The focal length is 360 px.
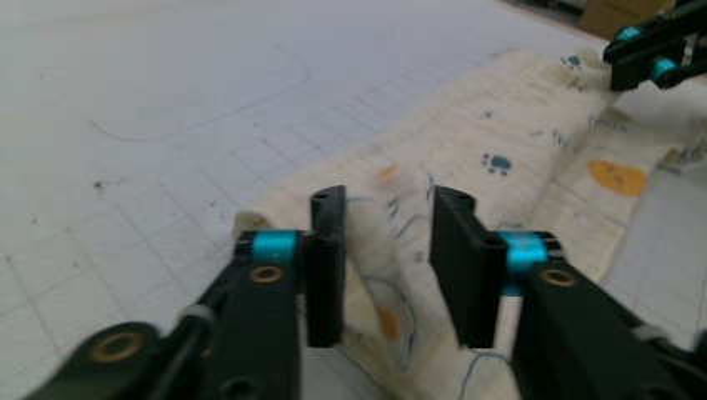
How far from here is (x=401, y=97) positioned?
0.851 feet

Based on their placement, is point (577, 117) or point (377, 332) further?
point (577, 117)

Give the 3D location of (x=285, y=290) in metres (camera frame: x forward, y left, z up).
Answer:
(0.062, 0.012, -0.016)

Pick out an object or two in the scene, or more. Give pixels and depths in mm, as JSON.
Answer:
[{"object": "cloth", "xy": [501, 125], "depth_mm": 220}]

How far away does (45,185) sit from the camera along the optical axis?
0.528ft

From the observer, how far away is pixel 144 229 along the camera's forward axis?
152 millimetres

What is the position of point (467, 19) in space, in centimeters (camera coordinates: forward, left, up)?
(40.7, -12.9, 20.5)

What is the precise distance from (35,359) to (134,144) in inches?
4.32

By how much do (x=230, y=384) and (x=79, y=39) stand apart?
1.017 ft

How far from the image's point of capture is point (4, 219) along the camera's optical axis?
146 millimetres

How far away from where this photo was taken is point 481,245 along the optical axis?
0.073 metres

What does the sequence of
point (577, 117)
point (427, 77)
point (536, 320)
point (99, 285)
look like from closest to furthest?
1. point (536, 320)
2. point (99, 285)
3. point (577, 117)
4. point (427, 77)

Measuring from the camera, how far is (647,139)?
0.874 feet

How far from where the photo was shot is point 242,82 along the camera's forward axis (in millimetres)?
245

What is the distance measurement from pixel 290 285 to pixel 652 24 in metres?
0.331

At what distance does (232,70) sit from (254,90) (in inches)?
1.19

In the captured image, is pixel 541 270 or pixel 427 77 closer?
pixel 541 270

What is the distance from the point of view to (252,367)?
46 millimetres
